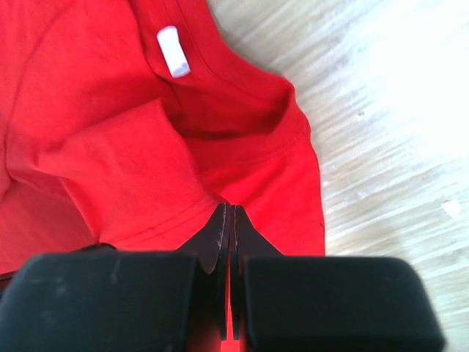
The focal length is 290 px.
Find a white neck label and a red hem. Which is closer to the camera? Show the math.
White neck label: pixel (173, 51), depth ≈ 17.1 cm
Red hem: pixel (171, 226), depth ≈ 20.6 cm
Comparison: 17.1 < 20.6
Closer to the camera: white neck label
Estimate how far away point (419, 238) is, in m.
0.205
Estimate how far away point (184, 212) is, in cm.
19.9
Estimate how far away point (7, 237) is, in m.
0.306
